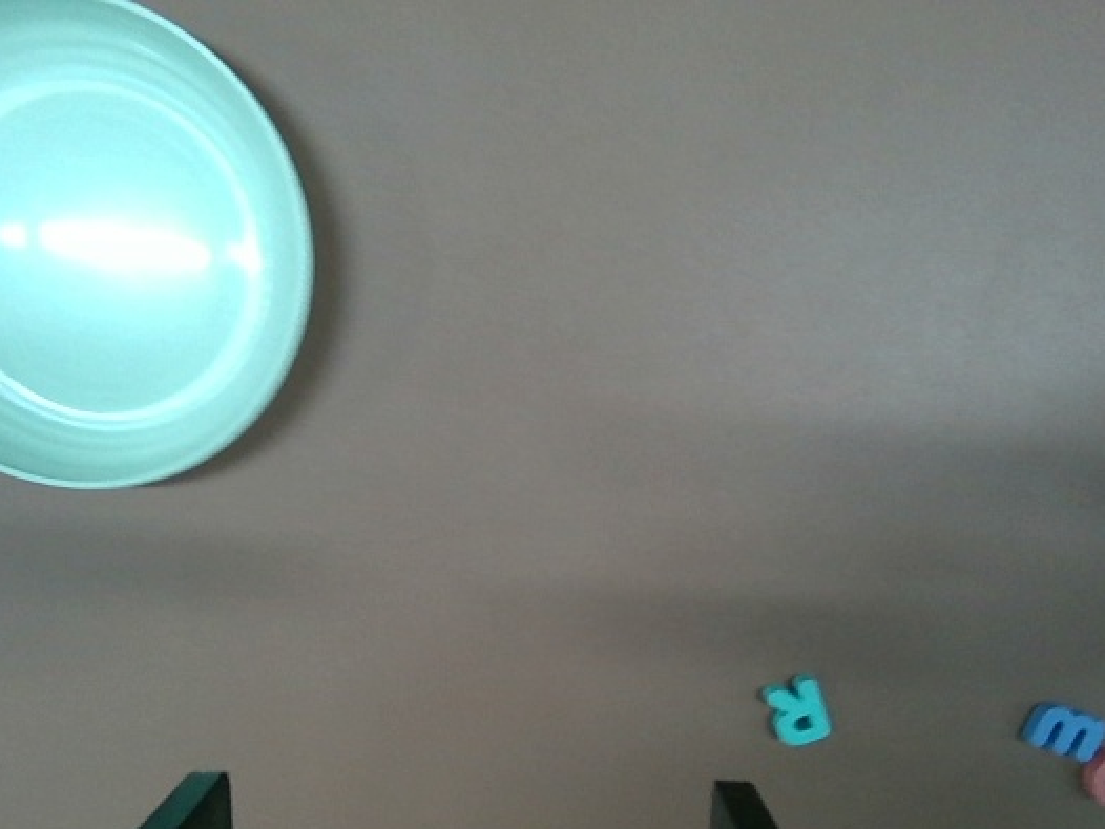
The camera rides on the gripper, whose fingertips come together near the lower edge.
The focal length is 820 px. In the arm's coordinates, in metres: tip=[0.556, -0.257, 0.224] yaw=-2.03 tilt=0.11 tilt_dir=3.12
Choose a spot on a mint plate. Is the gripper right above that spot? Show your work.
Mint plate: pixel (66, 231)
Going straight down, the gripper lands at: (479, 554)
Error right in the picture ≈ -0.174 m
Error up in the picture ≈ 0.151 m
Picture right, in the arm's axes = (cos(yaw), sin(yaw)) = (cos(-2.03), sin(-2.03)) = (-0.443, -0.896)
Picture up, in the arm's axes = (-sin(yaw), cos(yaw)) = (0.896, -0.443)
Move = error right * picture right + error up * picture up = -0.174 * (-0.443, -0.896) + 0.151 * (0.896, -0.443) = (0.212, 0.089) m
Goal = tip + move = (0.556, -0.257) + (0.212, 0.089) = (0.768, -0.168) m
Distance to move = sqrt(0.212^2 + 0.089^2) = 0.230 m
Lined up (within 0.02 m)? 0.230 >= 0.02, so no
